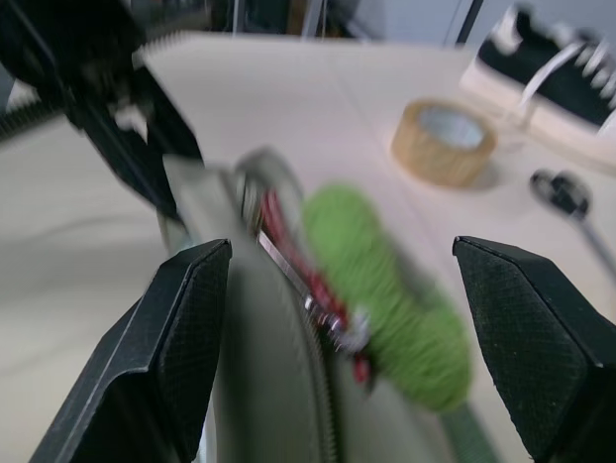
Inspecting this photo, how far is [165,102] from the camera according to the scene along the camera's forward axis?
0.567ft

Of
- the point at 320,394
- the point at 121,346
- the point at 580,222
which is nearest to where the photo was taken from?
the point at 121,346

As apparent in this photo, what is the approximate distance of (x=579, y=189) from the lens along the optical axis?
44.5 centimetres

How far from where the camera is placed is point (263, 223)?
0.128 m

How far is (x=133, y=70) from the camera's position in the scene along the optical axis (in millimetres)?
164

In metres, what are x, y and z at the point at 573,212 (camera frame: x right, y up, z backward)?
(0.279, 0.020, -0.411)

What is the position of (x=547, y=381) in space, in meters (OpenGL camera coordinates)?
(0.040, -0.025, -0.065)

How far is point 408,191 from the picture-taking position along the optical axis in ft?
1.317

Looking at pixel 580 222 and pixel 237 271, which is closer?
pixel 237 271

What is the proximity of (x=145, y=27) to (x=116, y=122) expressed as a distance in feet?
0.150

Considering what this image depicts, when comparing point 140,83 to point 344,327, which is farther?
point 140,83

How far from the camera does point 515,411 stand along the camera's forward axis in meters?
0.074

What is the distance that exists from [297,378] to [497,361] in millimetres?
43

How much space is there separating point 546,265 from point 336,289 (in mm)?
49

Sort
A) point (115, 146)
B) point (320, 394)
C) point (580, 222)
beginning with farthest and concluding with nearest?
point (580, 222)
point (115, 146)
point (320, 394)

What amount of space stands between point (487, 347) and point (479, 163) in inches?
14.34

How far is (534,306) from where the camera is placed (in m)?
0.068

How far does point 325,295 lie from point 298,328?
13mm

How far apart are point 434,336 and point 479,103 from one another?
1.765ft

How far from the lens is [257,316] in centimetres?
9.7

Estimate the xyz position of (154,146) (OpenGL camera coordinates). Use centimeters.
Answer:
(-6.4, 3.5, -16.2)

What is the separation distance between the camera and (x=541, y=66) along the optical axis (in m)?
0.482
